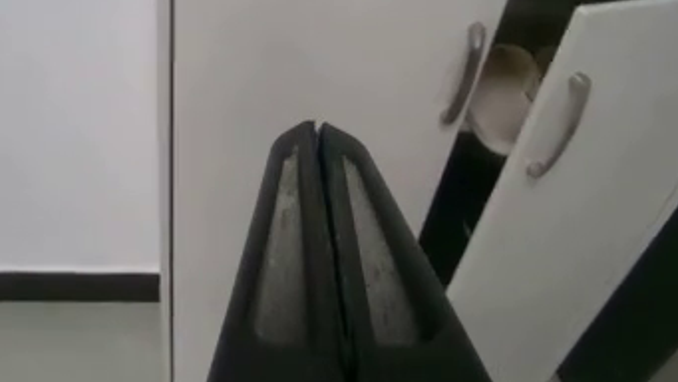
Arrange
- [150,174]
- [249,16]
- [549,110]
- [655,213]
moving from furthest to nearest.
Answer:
[150,174], [655,213], [549,110], [249,16]

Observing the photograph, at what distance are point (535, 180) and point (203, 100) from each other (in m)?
0.28

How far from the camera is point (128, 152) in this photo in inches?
30.06

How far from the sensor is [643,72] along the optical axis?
0.49 m

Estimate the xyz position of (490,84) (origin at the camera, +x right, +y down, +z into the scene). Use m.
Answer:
(0.133, -0.096, 0.601)

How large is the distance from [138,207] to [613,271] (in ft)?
1.82

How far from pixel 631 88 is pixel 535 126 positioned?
74 millimetres

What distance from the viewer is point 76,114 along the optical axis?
2.348 feet

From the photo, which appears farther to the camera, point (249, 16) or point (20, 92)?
point (20, 92)

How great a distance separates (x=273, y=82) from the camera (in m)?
0.43

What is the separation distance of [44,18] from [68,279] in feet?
1.33

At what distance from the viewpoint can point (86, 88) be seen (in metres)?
0.69

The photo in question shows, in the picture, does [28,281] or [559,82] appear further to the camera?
[28,281]

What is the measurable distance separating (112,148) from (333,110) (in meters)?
0.40

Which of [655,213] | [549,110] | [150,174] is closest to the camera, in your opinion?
[549,110]

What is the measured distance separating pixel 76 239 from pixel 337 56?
56.9 cm

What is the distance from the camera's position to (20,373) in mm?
839

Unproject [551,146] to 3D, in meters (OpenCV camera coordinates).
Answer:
(0.160, -0.035, 0.518)

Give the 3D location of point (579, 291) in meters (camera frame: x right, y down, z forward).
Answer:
(0.236, 0.099, 0.680)

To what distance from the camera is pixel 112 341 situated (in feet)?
2.94

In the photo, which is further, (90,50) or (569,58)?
(90,50)

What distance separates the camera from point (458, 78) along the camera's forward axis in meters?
0.47

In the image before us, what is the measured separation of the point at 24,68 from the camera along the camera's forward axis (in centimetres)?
66.6
